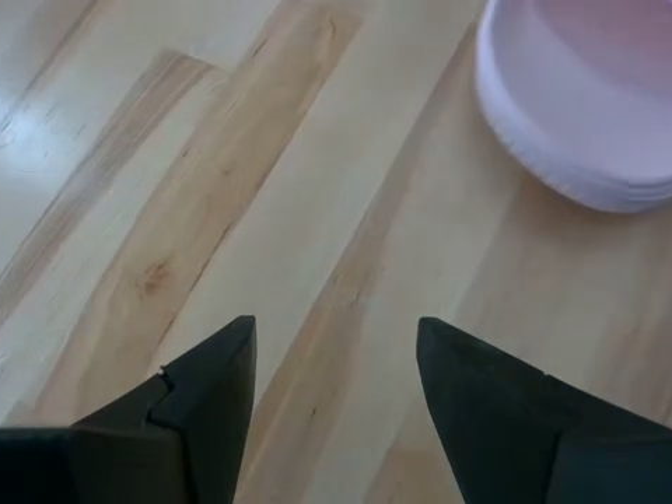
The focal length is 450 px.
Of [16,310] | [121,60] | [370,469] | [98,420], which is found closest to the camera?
[98,420]

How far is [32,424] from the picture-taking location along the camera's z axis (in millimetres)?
166

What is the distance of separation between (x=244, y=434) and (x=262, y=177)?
0.119 meters

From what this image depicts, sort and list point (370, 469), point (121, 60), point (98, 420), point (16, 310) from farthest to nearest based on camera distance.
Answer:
point (121, 60) → point (16, 310) → point (370, 469) → point (98, 420)

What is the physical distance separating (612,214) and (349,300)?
0.322 ft

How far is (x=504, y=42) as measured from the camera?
19.1cm

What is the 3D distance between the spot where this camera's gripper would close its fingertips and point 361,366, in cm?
5.6

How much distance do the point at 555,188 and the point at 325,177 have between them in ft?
0.279

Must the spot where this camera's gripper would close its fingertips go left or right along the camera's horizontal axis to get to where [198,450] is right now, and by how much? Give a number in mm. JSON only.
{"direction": "left", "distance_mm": 20}

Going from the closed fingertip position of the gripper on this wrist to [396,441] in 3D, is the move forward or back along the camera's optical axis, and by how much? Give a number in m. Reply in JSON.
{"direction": "forward", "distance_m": 0.044}

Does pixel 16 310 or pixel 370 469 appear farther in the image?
pixel 16 310

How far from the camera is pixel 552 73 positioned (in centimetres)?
18.8

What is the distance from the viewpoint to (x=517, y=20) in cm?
19.4

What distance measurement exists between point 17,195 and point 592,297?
0.242m

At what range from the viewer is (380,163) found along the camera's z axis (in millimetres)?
184

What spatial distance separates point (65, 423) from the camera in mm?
165

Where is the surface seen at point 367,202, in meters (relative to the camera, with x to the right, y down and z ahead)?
(0.012, -0.019, 0.180)

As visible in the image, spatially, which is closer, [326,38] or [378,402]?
[378,402]

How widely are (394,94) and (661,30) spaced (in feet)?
0.345

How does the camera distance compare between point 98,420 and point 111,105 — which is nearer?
point 98,420

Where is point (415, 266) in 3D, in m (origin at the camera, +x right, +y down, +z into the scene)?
(0.029, 0.005, 0.170)

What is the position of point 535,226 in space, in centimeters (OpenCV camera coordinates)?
(7.1, -0.9, 17.0)

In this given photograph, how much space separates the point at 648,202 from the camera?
0.542 feet

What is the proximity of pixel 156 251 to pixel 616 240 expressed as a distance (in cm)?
17.3

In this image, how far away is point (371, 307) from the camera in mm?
167

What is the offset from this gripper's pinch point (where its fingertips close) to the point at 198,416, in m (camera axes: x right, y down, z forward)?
(-0.020, 0.003, -0.048)

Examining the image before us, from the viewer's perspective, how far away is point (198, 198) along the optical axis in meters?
0.188
